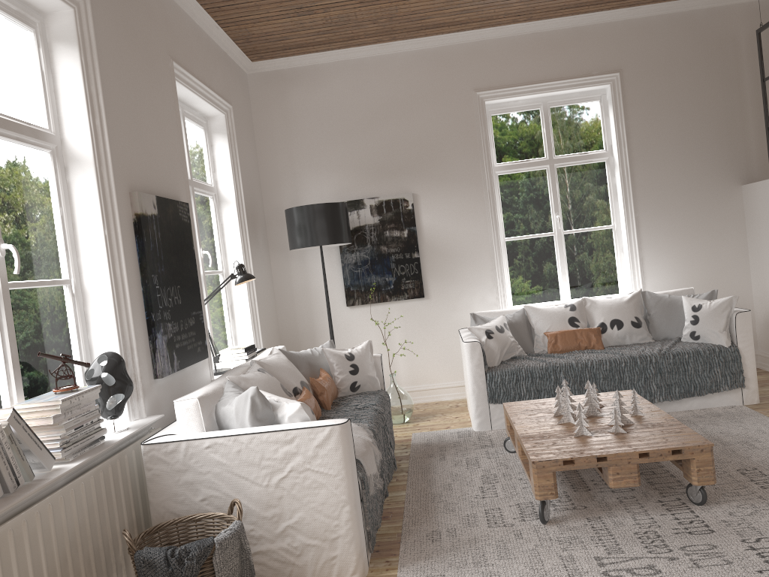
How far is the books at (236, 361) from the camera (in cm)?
474.2
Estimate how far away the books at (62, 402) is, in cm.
251.1
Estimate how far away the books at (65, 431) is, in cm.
251.1
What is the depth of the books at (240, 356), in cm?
473.2
